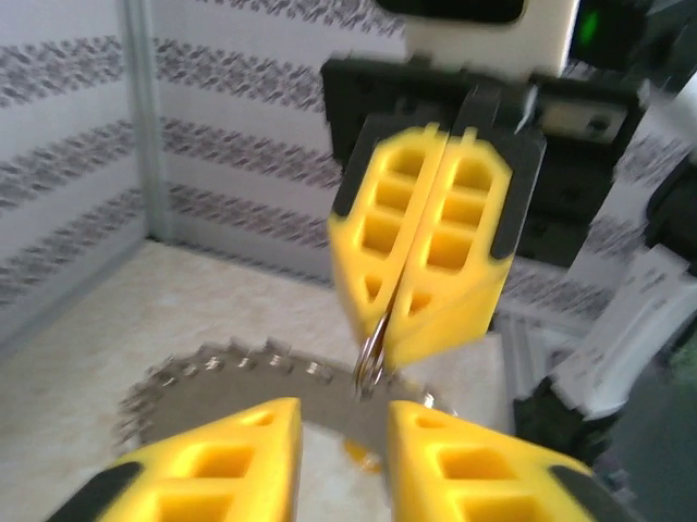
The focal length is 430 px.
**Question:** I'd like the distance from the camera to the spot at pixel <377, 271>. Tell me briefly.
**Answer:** The spot at pixel <377, 271> appears at a camera distance of 11.3 cm.

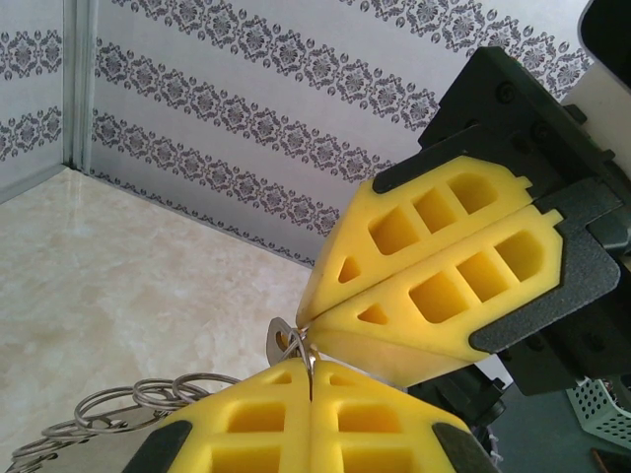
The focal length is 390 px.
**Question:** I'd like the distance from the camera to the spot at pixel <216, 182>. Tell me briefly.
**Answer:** The spot at pixel <216, 182> appears at a camera distance of 79.0 cm.

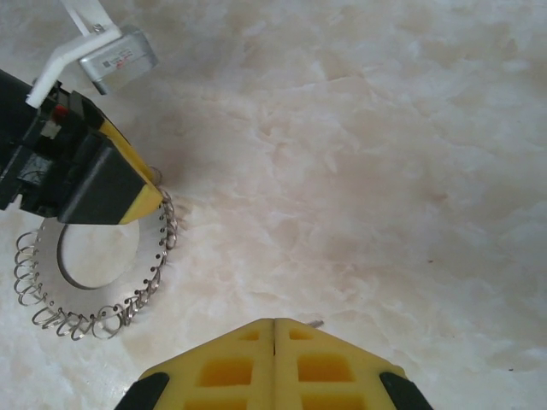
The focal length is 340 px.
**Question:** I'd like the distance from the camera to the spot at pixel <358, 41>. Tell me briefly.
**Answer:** The spot at pixel <358, 41> appears at a camera distance of 31.1 cm.

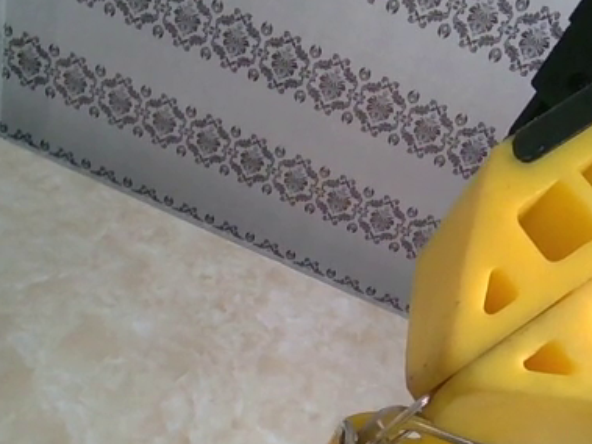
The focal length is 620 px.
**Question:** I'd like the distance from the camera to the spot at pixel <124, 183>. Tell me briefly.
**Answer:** The spot at pixel <124, 183> appears at a camera distance of 85.7 cm.

